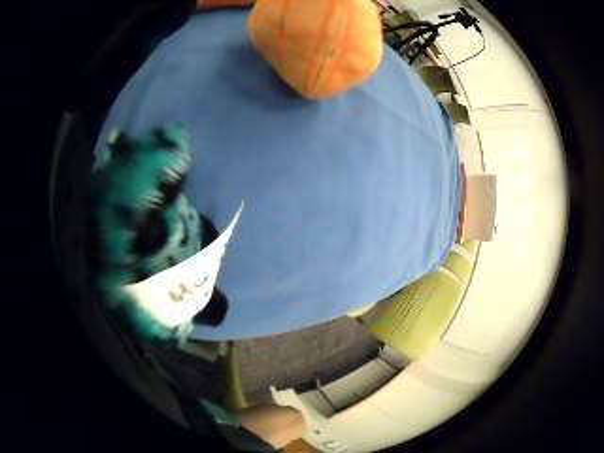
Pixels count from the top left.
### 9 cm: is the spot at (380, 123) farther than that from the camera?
yes

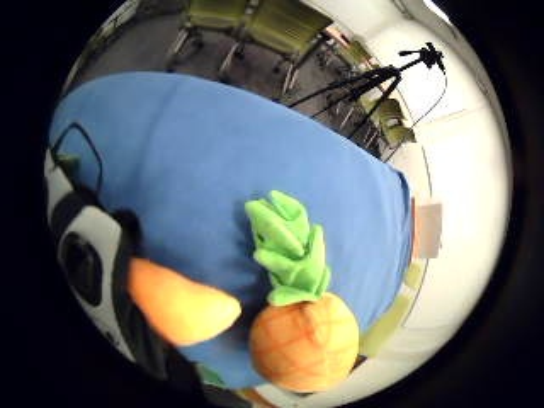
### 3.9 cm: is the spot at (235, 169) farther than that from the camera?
yes

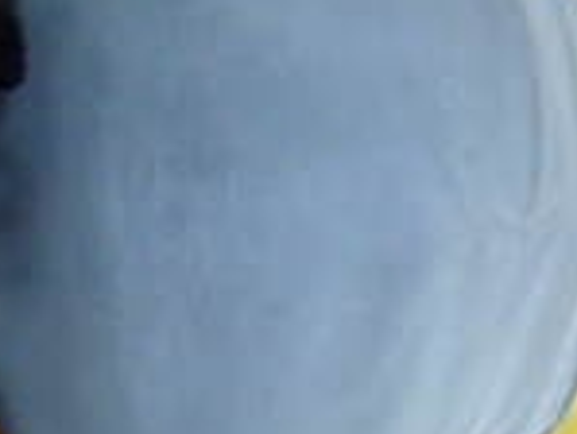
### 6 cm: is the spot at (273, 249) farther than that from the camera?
yes

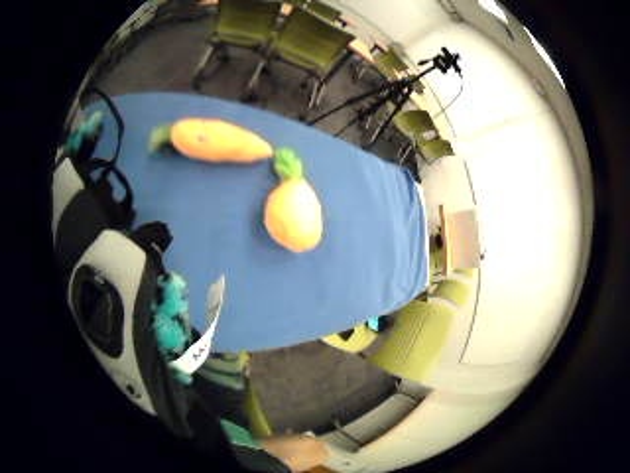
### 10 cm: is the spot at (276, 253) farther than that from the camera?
yes

